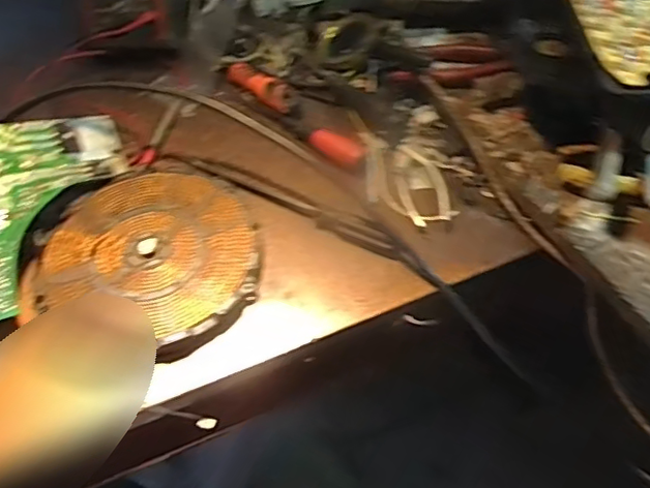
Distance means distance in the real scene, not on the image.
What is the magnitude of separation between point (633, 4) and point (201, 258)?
16.38 inches

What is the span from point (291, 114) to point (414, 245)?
0.19 meters

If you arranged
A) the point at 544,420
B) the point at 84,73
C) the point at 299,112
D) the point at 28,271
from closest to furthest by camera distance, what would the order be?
the point at 28,271, the point at 299,112, the point at 84,73, the point at 544,420

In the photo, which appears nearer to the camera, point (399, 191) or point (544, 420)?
point (399, 191)

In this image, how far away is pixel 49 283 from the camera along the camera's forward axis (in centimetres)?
50.0

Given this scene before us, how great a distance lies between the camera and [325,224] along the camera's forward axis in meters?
0.54

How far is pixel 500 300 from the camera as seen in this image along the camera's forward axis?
33.54 inches

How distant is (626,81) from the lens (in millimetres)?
459

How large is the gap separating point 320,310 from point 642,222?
0.27m

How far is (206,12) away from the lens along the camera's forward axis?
67.5cm

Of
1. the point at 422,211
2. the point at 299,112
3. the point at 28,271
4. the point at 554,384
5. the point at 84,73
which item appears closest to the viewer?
the point at 28,271

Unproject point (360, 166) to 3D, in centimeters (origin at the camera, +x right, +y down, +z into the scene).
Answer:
(3.4, -7.3, 58.2)

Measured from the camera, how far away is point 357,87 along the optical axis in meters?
0.65

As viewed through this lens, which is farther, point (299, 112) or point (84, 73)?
point (84, 73)

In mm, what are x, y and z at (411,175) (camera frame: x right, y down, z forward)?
(80, -64, 575)

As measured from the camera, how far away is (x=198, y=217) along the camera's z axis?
544mm

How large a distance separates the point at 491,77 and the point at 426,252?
18.9 centimetres

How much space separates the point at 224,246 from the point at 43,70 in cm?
30.7

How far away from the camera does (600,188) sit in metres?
0.47

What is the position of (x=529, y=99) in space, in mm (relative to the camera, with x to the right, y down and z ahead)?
(186, -131, 563)

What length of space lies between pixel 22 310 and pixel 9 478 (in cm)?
13.4

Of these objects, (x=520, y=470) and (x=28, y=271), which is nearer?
(x=28, y=271)

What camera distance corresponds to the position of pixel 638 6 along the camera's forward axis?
509mm
